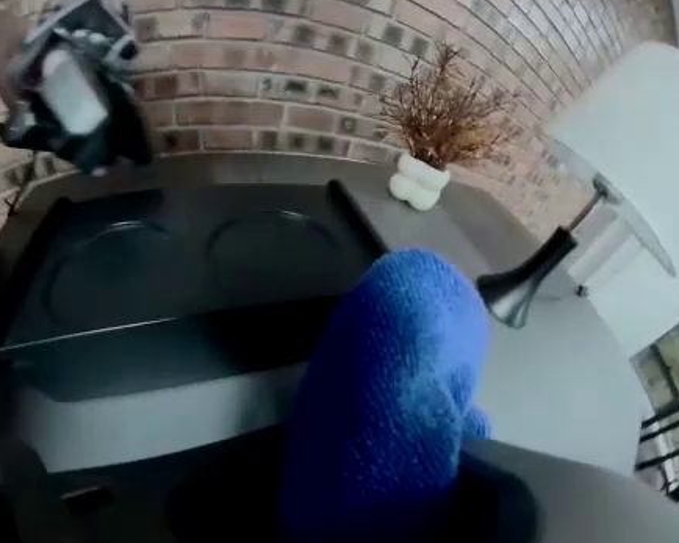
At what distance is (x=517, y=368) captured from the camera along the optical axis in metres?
0.221

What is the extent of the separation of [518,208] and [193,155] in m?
1.360

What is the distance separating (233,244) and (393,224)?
0.895 ft

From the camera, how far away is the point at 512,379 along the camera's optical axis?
0.208 meters

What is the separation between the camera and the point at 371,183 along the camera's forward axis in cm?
45.6

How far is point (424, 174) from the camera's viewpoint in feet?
1.245

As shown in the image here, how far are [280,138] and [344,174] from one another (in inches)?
8.53

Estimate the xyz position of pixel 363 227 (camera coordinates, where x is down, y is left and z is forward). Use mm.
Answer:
(-32, -17, 172)

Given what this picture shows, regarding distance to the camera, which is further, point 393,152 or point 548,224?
point 548,224

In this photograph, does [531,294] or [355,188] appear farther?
[355,188]

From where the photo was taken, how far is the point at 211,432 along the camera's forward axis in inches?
4.79

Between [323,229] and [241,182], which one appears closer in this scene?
[323,229]

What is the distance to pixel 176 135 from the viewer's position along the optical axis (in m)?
0.441

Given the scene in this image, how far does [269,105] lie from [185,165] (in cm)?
24.5

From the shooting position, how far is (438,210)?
459mm

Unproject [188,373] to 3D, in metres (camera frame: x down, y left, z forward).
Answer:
(0.063, 0.100, 0.130)

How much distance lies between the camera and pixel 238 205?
16.8cm

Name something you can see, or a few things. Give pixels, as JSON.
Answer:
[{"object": "blue cloth", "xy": [395, 370]}]
